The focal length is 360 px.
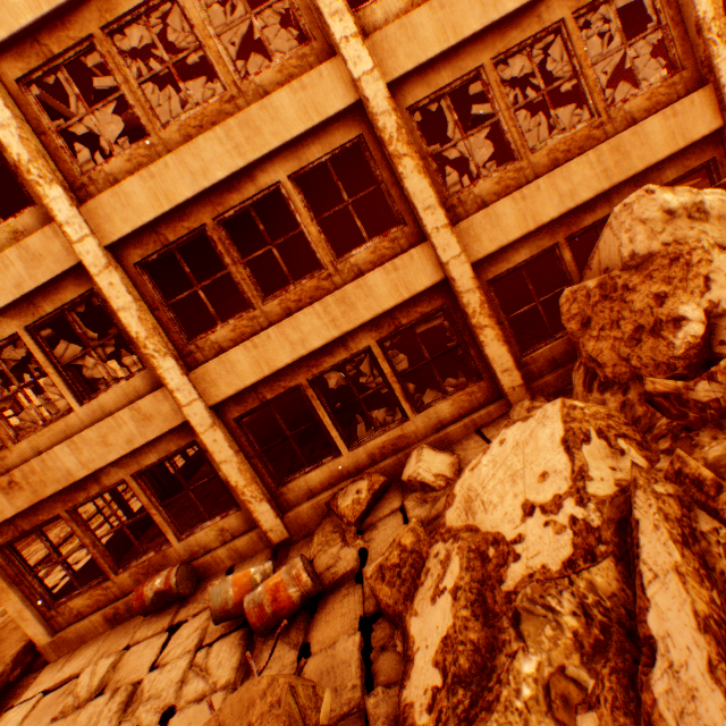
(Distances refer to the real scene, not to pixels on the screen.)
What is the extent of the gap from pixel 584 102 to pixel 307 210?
4.79m

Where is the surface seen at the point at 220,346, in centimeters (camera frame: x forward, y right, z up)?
(620, -243, 28)

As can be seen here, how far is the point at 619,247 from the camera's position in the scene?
459cm

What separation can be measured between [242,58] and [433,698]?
16892 mm

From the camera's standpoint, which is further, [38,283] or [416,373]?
[416,373]

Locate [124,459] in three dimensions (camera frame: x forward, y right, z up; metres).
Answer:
(6.47, -4.26, -1.73)

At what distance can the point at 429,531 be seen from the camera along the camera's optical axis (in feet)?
15.9

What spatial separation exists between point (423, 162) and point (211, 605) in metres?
7.20

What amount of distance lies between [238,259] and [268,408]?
13.2m

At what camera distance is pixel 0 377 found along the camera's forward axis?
8.48m

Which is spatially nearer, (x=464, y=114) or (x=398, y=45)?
(x=398, y=45)

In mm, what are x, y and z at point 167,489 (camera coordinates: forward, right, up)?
(11656, -6283, -4061)

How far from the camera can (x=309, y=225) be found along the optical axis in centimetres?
592

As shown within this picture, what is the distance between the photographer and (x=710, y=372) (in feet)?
9.23

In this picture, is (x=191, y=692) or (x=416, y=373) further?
(x=416, y=373)

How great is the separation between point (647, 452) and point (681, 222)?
10.0 ft

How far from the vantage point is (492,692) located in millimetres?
2445

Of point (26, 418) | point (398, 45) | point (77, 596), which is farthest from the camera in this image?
point (26, 418)

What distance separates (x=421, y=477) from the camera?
565cm

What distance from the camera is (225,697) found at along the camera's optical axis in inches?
165

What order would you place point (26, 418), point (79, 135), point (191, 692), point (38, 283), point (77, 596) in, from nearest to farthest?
point (191, 692) < point (38, 283) < point (77, 596) < point (79, 135) < point (26, 418)

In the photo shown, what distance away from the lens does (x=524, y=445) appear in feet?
12.3

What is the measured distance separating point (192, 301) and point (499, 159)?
40.4ft
